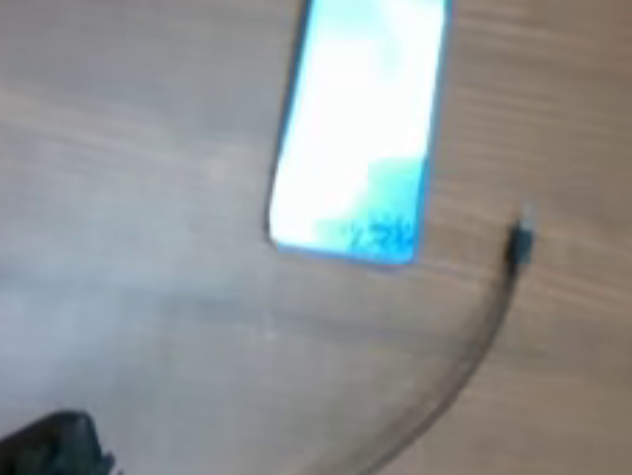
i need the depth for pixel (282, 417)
44.7 centimetres
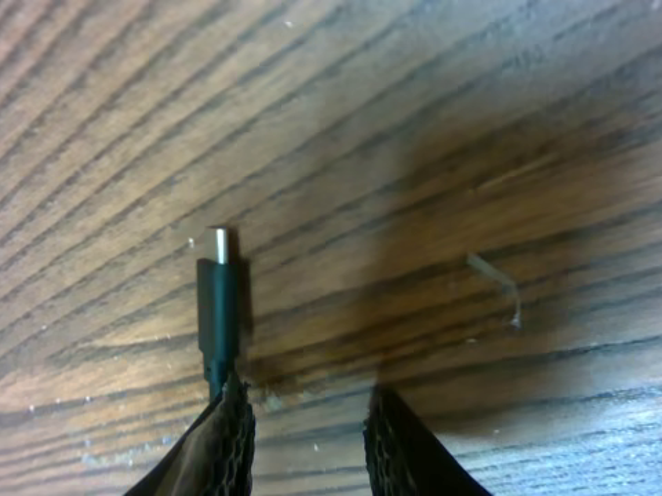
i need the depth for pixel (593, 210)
7.7 centimetres
